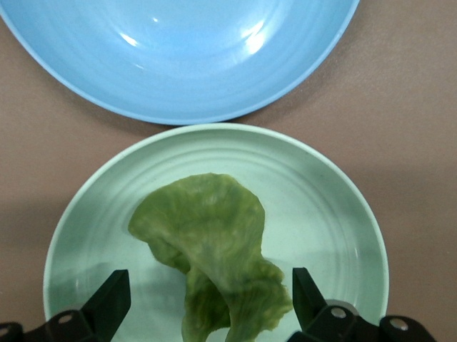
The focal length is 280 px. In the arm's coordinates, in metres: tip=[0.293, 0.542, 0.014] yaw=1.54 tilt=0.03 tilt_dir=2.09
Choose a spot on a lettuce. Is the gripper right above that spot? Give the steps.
Lettuce: at (214, 246)
Where the gripper would land: (212, 272)
Gap right in the image ≈ 0.002 m
Gap up in the image ≈ 0.023 m
Image right, in the arm's axes = (cos(yaw), sin(yaw)) = (cos(1.54), sin(1.54)) = (0.031, 1.000)
Image up, in the arm's axes = (-sin(yaw), cos(yaw)) = (-1.000, 0.031)
Move = gap right × image right + gap up × image up = 0.002 × (0.031, 1.000) + 0.023 × (-1.000, 0.031) = (-0.023, 0.003) m
Goal = tip + move = (0.293, 0.542) + (-0.023, 0.003) = (0.270, 0.545) m
Distance to move = √((-0.023)² + 0.003²) = 0.023 m
Lined up (within 0.02 m)? 0.023 ≥ 0.02, so no
